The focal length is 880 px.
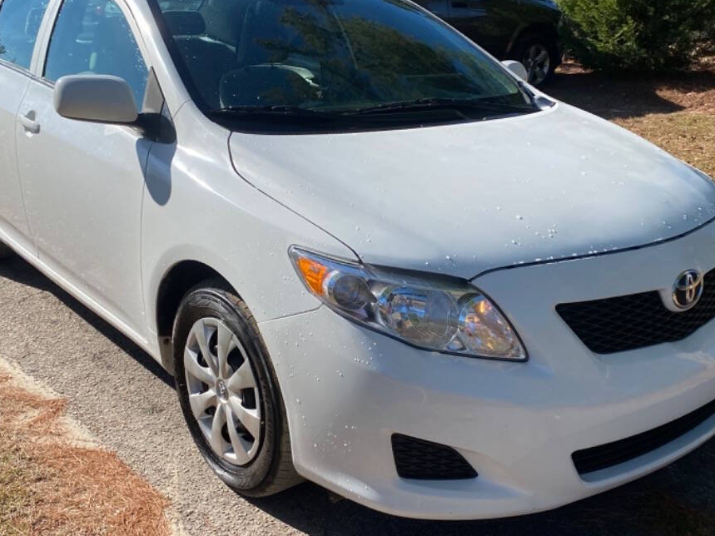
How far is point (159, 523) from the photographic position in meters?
2.94

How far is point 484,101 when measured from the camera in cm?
376

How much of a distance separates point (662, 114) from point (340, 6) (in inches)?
285

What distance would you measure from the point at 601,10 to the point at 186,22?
9.19m

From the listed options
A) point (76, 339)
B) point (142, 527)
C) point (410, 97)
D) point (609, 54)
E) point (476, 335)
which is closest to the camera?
point (476, 335)

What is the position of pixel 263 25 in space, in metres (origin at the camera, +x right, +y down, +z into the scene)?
(-0.39, -1.01, 3.69)

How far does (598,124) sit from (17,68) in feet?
9.12

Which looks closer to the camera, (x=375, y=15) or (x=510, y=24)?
(x=375, y=15)

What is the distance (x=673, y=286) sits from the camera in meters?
2.64

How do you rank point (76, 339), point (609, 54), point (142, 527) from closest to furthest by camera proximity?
point (142, 527), point (76, 339), point (609, 54)

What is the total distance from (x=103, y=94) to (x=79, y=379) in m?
1.41

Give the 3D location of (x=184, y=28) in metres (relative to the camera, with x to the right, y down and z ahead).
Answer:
(-0.68, -0.94, 3.49)

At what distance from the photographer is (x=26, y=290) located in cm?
499

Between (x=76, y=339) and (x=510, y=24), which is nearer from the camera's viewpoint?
(x=76, y=339)

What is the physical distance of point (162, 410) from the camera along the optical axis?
3.69 m

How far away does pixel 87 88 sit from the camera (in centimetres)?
313

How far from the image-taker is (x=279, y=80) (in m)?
3.41

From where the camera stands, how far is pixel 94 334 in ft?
14.5

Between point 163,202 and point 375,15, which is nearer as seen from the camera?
point 163,202

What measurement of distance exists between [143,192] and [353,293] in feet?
3.72

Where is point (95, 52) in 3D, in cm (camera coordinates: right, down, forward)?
(-111, -91, 378)

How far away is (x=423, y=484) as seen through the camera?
2487mm

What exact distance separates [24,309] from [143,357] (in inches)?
37.4
